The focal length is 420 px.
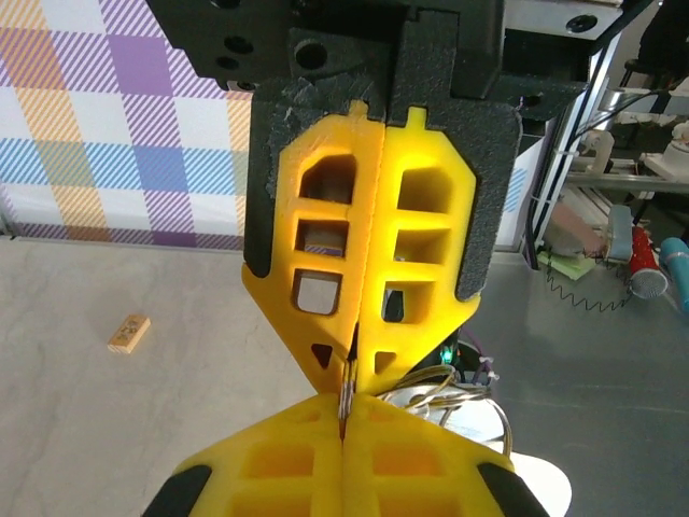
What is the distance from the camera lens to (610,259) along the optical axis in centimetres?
79.5

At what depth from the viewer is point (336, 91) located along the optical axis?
0.270 ft

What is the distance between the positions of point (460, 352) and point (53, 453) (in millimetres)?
508

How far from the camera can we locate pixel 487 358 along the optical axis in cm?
59.1

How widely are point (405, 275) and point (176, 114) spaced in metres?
0.734

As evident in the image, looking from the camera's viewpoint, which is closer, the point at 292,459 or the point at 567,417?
the point at 292,459

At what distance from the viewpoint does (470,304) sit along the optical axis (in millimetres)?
92

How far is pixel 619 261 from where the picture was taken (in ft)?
2.592

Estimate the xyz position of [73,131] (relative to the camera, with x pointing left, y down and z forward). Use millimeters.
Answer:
(465, -225, 736)

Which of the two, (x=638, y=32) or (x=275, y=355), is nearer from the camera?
(x=275, y=355)

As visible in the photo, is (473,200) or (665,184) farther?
(665,184)

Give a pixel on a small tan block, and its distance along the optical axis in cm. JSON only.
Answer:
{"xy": [127, 333], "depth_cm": 58.2}

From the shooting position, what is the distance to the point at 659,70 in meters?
3.011

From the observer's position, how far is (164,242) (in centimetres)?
86.7

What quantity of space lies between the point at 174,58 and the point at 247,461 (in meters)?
0.732

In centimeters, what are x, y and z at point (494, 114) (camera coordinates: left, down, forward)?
(-3.0, -2.8, 8.2)

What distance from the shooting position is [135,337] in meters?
0.579

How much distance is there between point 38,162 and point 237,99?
0.402 m
